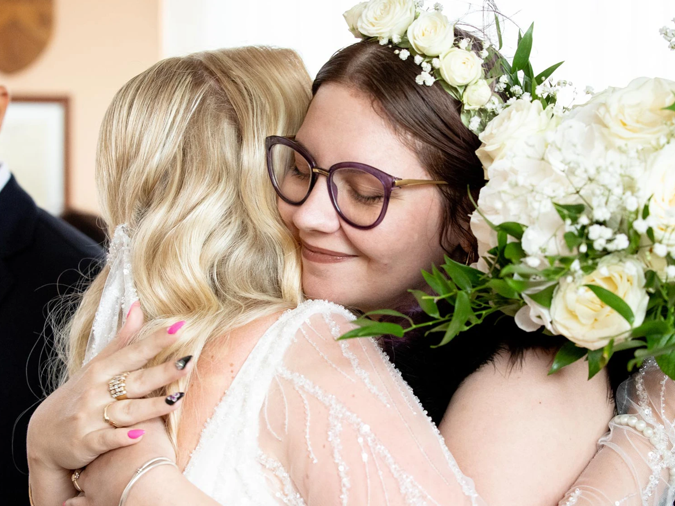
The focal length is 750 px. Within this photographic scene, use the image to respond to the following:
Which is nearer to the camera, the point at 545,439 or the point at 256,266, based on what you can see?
the point at 545,439

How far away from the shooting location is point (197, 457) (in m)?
1.32

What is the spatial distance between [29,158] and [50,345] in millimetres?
2466

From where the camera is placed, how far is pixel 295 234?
1.62m

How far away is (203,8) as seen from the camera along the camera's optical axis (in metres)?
4.48

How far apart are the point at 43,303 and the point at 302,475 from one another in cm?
150

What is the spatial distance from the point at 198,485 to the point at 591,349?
69cm

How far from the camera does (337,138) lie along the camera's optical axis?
146cm

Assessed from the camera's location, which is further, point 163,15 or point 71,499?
point 163,15

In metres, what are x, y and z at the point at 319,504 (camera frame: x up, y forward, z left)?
(-0.41, 1.23, 0.03)

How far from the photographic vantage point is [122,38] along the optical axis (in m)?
4.46

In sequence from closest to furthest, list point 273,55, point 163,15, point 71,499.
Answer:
point 71,499
point 273,55
point 163,15

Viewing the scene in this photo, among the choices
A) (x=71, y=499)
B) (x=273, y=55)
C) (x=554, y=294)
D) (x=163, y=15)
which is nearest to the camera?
(x=554, y=294)

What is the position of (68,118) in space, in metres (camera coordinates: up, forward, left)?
(0.82, 4.50, 1.64)

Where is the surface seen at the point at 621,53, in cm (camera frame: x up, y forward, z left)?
(90, 346, -127)

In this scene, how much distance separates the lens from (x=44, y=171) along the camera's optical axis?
178 inches

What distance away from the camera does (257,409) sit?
129cm

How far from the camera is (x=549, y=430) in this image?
132 cm

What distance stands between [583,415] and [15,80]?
4.13 meters

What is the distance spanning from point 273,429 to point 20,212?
1.69 meters

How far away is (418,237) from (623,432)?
0.52 m

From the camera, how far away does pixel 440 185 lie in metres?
1.50

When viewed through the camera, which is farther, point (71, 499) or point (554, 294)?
point (71, 499)
